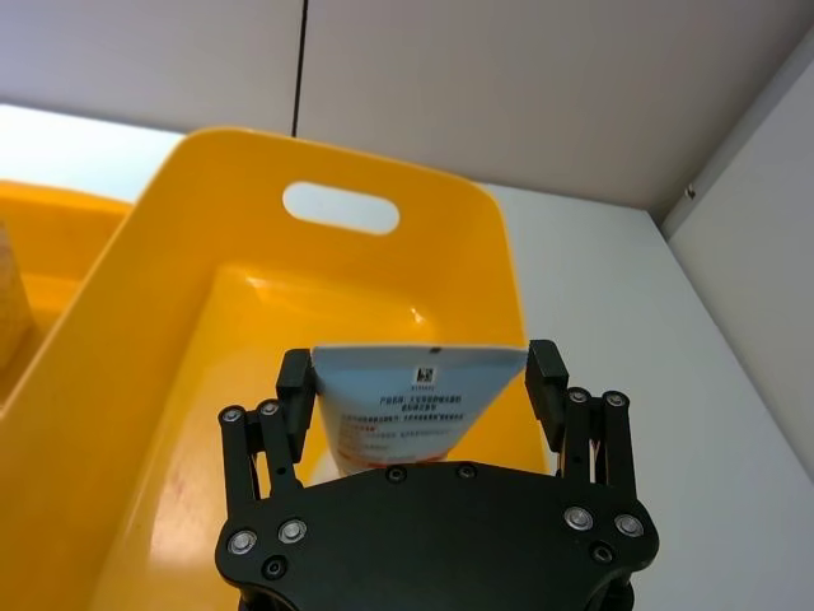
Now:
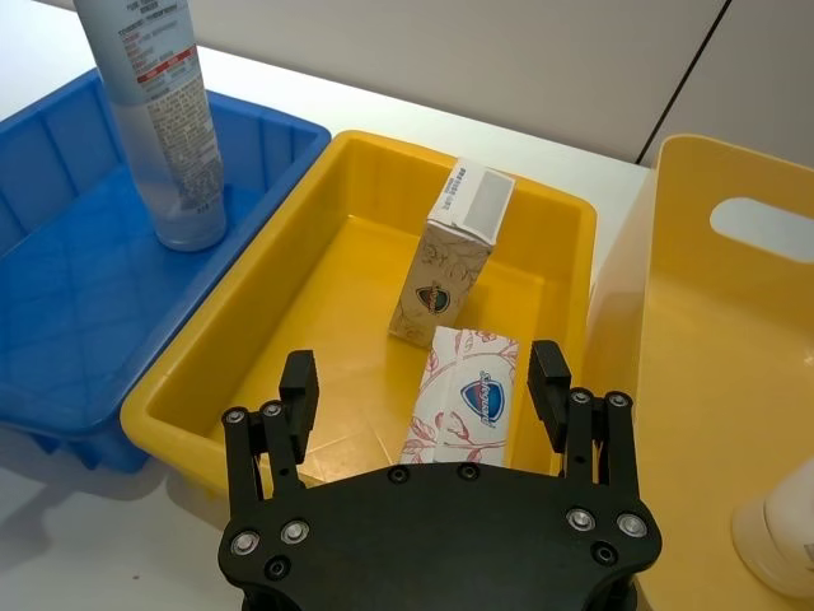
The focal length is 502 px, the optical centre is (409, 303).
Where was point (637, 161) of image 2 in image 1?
hidden
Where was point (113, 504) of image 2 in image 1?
out of view
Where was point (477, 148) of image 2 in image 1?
[99, 148]
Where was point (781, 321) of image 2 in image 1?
[388, 292]
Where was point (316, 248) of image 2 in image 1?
out of view
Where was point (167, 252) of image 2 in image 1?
out of view
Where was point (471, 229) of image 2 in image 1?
out of view
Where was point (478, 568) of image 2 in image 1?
on the gripper
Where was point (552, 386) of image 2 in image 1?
on the gripper
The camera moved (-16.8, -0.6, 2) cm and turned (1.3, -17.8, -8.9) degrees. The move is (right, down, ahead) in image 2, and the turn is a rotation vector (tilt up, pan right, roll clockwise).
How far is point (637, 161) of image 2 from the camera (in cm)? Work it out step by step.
Same point in image 1: hidden, so can't triangulate
Depth by eye ≈ 50.5 cm
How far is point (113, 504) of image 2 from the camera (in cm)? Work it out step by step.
Same point in image 1: out of view, so can't triangulate
Depth by eye ≈ 24.0 cm
